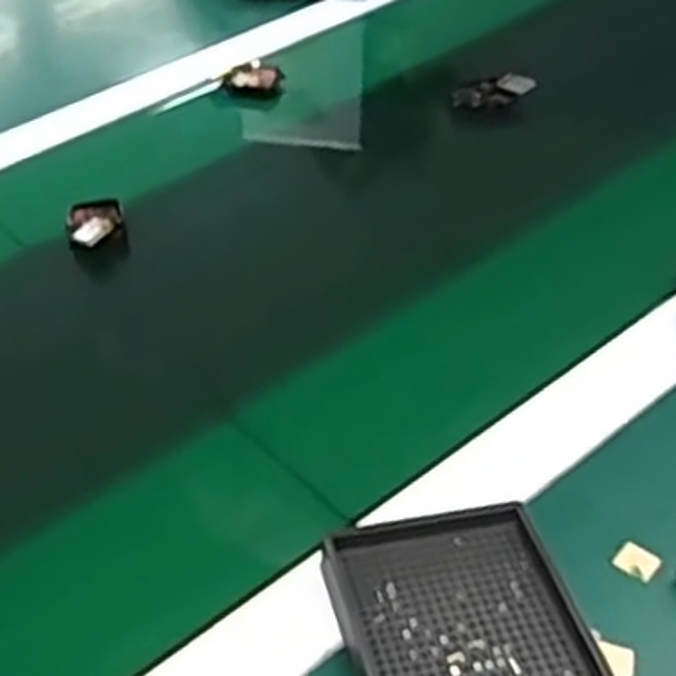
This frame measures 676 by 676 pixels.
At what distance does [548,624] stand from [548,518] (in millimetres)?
65

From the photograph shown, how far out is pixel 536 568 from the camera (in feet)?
1.535

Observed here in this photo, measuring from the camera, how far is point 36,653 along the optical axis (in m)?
0.435

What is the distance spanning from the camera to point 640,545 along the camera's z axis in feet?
1.645

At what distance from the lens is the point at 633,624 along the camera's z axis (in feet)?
1.551

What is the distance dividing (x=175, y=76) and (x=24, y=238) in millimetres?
243

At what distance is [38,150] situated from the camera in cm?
77.7

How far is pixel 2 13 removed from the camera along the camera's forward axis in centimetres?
98.0

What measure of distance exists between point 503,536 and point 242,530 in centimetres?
11.7

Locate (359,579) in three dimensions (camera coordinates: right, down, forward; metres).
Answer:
(0.007, 0.101, 0.460)

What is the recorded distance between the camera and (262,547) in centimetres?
50.2

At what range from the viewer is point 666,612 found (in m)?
0.477

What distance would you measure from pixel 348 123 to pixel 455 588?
661 millimetres

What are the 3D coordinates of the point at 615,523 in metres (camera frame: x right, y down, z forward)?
(0.121, 0.082, 0.507)

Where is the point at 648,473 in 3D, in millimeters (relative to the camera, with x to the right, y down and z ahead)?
(140, 61, 527)

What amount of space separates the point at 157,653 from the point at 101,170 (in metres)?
0.431

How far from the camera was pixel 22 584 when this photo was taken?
1.478 feet
